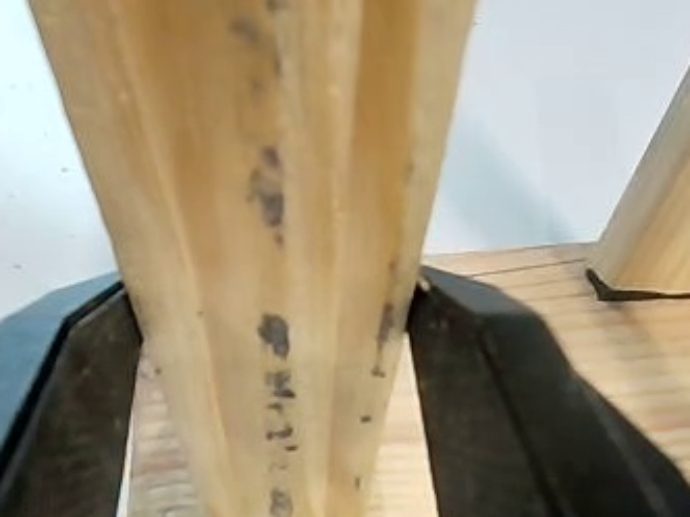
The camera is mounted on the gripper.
Q: For my depth test, please say which of point (67,98) and point (269,362) is the farther object. Reply in plain English.
A: That's point (269,362).
Q: For my depth test, please say which of point (240,447) and point (223,287) is the farther object. Reply in plain English.
A: That's point (240,447).
Q: How far away does point (445,94) sit from the point where this was shot? Reply in plain English.
A: The depth is 6.9cm.
Q: Point (67,98) and point (240,447): distance? Reply in plain English.
A: I'd say 7.3cm.
